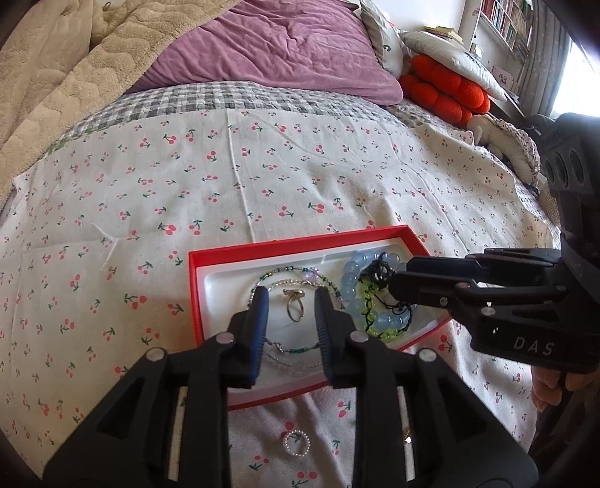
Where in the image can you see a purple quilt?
(285, 41)

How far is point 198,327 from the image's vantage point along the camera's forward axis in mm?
106

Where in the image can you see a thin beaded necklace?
[326,280]

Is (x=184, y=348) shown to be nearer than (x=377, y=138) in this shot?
Yes

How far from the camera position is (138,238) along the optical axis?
0.18 meters

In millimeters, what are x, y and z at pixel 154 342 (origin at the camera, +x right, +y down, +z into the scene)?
(-92, 72, 126)

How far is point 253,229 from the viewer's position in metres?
0.21

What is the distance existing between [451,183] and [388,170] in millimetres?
169

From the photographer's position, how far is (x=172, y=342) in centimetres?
13.2

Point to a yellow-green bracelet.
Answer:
[369, 304]

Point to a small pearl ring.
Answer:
[296, 443]

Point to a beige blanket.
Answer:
(56, 86)

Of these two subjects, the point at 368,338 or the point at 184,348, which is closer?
the point at 368,338

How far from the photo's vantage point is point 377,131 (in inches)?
14.45

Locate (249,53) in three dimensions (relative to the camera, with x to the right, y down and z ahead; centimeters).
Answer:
(-9.7, -43.3, 41.6)

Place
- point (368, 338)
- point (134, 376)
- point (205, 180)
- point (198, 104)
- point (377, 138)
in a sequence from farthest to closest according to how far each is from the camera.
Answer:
point (377, 138) → point (198, 104) → point (205, 180) → point (368, 338) → point (134, 376)

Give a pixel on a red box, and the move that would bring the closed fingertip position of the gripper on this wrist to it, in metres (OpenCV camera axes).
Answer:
(293, 246), offset (0.002, -0.028, 0.023)

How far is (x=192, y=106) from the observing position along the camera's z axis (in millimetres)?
289

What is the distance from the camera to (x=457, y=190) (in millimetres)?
345

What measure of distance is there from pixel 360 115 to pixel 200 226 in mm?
376

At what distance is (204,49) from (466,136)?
0.65 m

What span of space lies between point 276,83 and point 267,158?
0.31m

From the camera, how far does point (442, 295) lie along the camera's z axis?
0.10 metres
